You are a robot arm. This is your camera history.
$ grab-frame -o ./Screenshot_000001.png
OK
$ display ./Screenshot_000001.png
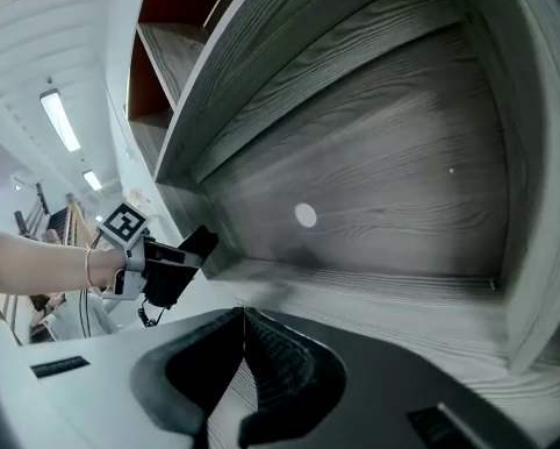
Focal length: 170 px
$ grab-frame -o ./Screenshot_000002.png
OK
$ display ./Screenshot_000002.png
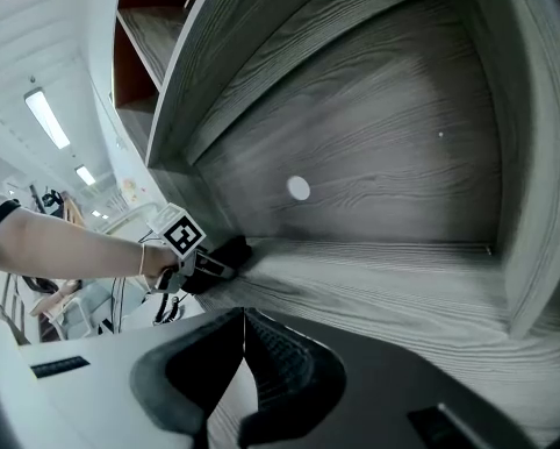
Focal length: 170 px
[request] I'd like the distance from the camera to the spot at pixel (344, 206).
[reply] 28.6 centimetres
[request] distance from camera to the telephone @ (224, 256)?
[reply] 37.2 centimetres
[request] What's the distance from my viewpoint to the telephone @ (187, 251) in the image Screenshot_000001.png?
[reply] 28.4 centimetres
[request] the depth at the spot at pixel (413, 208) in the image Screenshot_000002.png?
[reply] 21.4 centimetres
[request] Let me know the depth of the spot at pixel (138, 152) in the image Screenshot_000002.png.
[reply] 36.3 centimetres
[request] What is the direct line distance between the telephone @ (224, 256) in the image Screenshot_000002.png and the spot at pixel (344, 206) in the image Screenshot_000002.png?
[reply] 26.3 centimetres
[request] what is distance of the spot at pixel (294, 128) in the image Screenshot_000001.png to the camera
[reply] 25.2 centimetres
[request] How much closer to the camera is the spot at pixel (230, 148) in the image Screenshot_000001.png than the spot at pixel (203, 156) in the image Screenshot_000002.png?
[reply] 10.5 centimetres
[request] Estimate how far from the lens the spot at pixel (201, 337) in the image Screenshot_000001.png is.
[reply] 6.8 centimetres
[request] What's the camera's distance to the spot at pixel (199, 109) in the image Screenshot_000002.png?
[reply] 26.8 centimetres
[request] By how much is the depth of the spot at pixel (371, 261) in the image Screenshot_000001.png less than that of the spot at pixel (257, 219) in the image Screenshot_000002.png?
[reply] 18.4 centimetres
